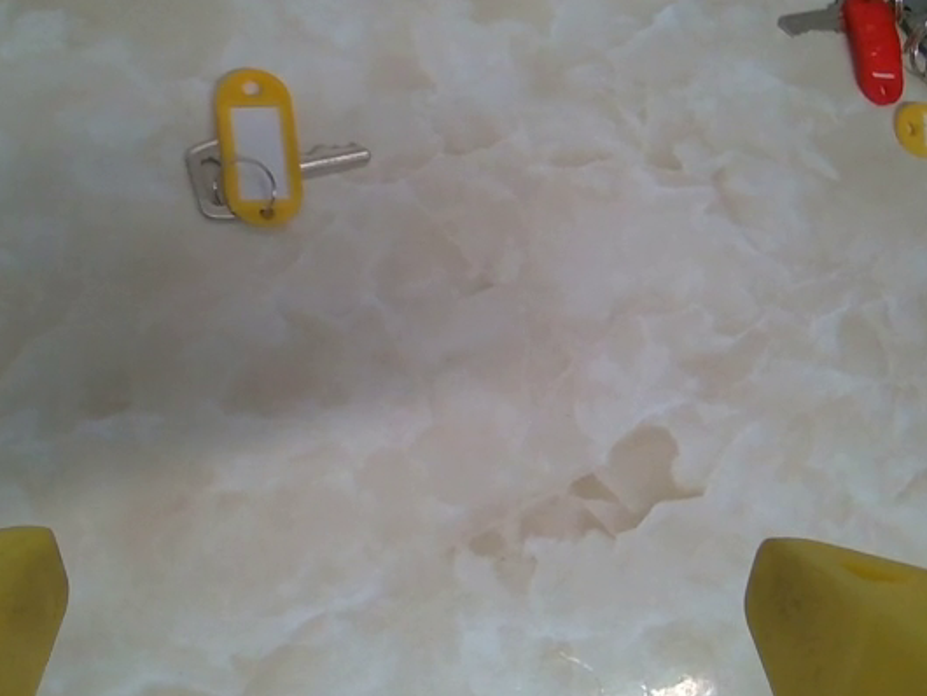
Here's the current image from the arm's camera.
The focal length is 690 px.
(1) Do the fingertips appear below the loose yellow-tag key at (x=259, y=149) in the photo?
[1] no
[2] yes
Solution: 2
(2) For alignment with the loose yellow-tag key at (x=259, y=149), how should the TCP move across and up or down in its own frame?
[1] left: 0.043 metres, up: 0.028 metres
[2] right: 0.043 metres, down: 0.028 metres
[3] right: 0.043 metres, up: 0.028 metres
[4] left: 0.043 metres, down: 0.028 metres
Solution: 1
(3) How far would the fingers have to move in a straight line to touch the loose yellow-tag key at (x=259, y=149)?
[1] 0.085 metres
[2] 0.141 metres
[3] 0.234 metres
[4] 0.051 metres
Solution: 2
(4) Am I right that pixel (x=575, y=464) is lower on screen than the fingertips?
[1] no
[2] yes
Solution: 1
